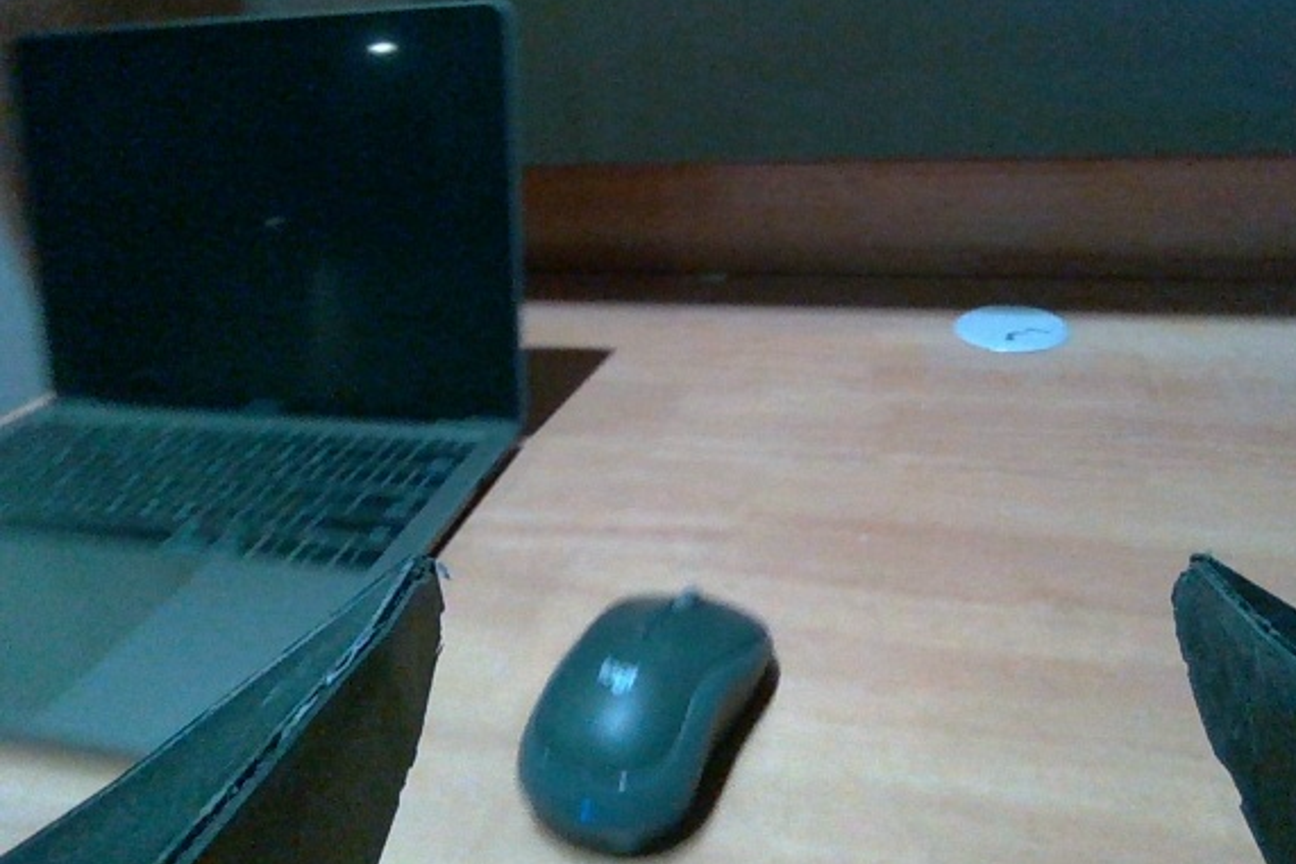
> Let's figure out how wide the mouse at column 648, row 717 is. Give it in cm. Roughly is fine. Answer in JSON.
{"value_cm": 5}
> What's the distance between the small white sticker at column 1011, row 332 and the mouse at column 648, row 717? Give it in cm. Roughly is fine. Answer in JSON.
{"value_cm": 38}
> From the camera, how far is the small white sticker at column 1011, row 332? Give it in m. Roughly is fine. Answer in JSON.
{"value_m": 0.55}
